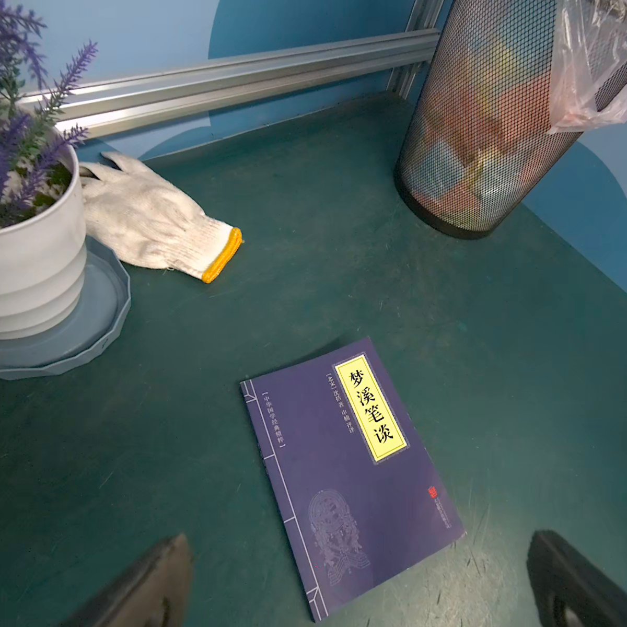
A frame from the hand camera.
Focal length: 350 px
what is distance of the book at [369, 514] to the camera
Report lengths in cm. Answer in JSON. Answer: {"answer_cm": 28.7}
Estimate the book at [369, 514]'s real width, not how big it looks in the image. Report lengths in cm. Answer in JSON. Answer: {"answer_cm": 13.6}
